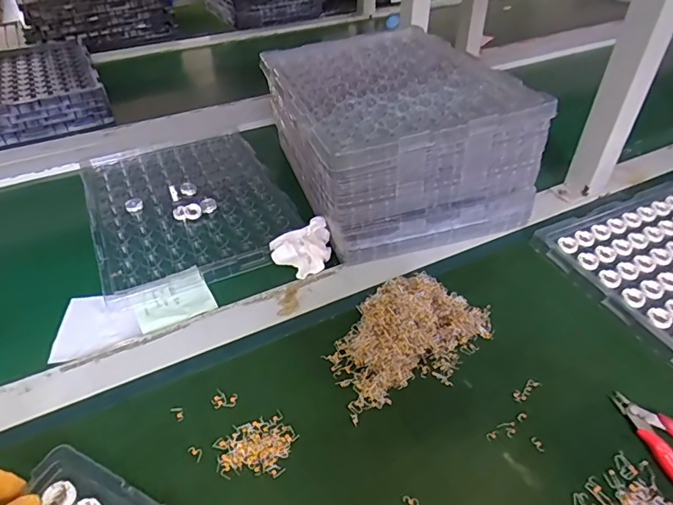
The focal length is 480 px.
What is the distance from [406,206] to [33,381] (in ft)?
1.378

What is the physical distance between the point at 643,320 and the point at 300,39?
1.265 m

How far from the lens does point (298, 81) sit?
2.133 feet

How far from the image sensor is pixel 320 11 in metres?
1.383

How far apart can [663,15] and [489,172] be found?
245 millimetres

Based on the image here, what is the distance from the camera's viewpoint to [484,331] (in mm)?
490

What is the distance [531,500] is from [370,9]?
134.4 centimetres

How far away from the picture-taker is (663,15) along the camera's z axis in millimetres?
524

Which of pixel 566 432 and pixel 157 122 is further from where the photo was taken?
pixel 157 122

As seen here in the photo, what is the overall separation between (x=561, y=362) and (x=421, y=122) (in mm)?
284

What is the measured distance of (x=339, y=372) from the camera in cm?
45.9

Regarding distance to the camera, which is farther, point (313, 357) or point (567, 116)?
point (567, 116)

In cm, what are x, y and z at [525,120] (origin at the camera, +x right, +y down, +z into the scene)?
(20.4, -14.3, 51.7)

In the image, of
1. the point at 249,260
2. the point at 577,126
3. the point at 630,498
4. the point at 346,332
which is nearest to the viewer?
the point at 630,498

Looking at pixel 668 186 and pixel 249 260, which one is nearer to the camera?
pixel 249 260

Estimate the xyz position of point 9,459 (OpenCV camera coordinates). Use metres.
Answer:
(-0.267, 0.169, 0.384)

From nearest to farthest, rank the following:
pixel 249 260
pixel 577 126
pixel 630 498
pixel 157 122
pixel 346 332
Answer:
pixel 630 498
pixel 346 332
pixel 249 260
pixel 577 126
pixel 157 122

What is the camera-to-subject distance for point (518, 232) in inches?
24.04

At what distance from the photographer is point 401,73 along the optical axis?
644 mm

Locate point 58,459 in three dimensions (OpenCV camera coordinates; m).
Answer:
(-0.223, 0.166, 0.379)

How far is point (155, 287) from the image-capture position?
556mm

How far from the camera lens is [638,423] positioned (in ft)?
1.382

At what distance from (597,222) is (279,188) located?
0.430 m
